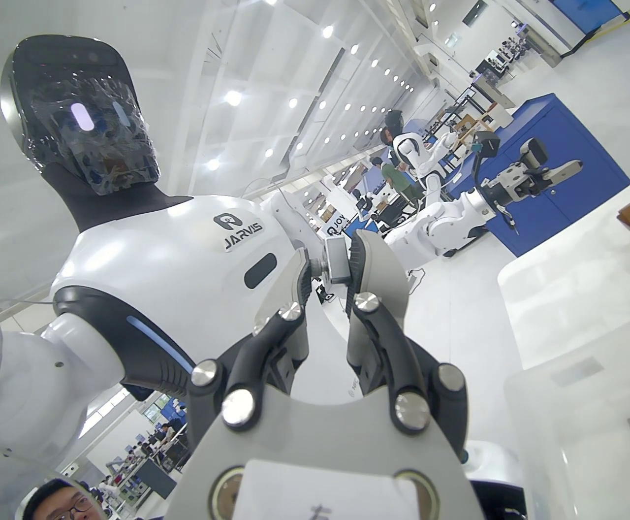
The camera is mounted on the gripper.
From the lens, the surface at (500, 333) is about 5 ft away.
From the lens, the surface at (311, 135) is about 20 ft away.
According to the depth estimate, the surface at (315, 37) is 14 ft from the camera.
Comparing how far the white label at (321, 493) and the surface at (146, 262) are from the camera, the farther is the surface at (146, 262).
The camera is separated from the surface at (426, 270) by 9 ft.
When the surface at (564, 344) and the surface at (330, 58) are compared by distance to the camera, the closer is the surface at (564, 344).
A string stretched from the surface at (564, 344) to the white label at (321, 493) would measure 2 ft.
